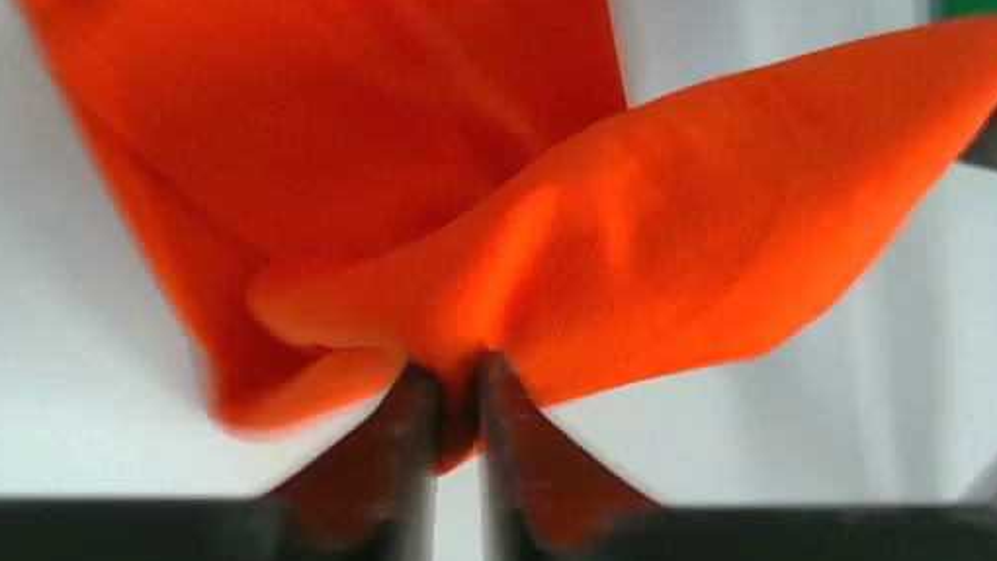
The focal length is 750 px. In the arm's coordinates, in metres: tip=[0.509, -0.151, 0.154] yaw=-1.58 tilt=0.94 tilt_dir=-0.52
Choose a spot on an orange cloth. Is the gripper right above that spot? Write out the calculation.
Orange cloth: pixel (321, 20)
Spot straight below the gripper: (279, 297)
Offset right in the image ≈ 0.024 m
Offset up in the image ≈ 0.089 m
Image right, in the arm's axes = (cos(yaw), sin(yaw)) = (cos(-1.58), sin(-1.58)) = (-0.009, -1.000)
Image up, in the arm's axes = (-sin(yaw), cos(yaw)) = (1.000, -0.009)
Move = offset right × image right + offset up × image up = 0.024 × (-0.009, -1.000) + 0.089 × (1.000, -0.009) = (0.089, -0.025) m
Goal = tip + move = (0.509, -0.151) + (0.089, -0.025) = (0.598, -0.176) m
Distance to move = √(0.089² + (-0.025)²) = 0.092 m
Lined up (within 0.02 m)? 0.092 ≥ 0.02, so no
